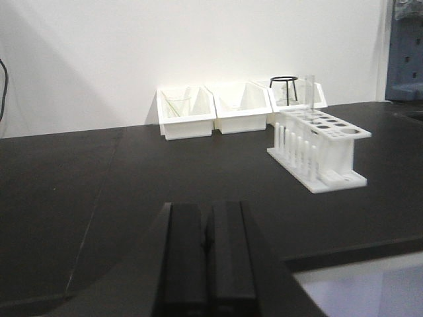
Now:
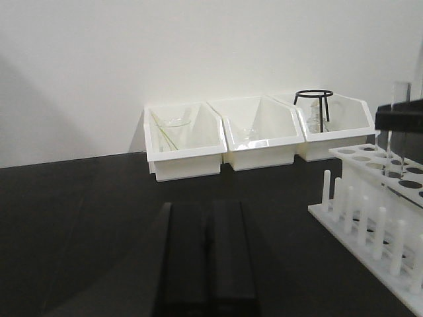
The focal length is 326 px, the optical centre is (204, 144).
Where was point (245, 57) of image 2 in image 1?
[234, 51]
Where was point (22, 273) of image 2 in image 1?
[83, 181]
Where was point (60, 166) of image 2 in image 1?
[94, 132]
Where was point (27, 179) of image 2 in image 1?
[71, 139]
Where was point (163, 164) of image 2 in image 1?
[170, 126]
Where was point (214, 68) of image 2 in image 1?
[210, 59]
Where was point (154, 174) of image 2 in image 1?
[164, 136]
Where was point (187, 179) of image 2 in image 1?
[187, 138]
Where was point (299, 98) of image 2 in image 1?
[273, 82]
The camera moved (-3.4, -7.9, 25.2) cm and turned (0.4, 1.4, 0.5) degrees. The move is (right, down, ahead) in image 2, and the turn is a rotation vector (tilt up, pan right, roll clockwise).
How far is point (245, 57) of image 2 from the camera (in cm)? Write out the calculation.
Same point in image 1: (234, 51)
Lens distortion: small
With the camera's turn undone = (234, 51) rotated by (-0.4, -1.4, -0.5) degrees = (225, 53)
Disparity in x = 225 - 245 = -20 px
Pixels from centre = 225 - 204 = 21 px
Depth = (focal length * move right - pixels from centre * move ahead) / disparity = (326 * (-3.4) - 21 * 25.2) / (-20) = (-1108.4 - 529.2) / (-20) = -1637.6 / (-20) = 81.9 cm
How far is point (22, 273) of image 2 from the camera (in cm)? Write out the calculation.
Same point in image 1: (83, 181)
Lens distortion: small
With the camera's turn undone = (83, 181) rotated by (-0.4, -1.4, -0.5) degrees = (74, 185)
Disparity in y = 185 - 273 = -88 px
Pixels from centre = 185 - 144 = 41 px
Depth = (focal length * move down - pixels from centre * move ahead) / disparity = (326 * (-7.9) - 41 * 25.2) / (-88) = (-2575.4 - 1033.2) / (-88) = -3608.6 / (-88) = 41.0 cm
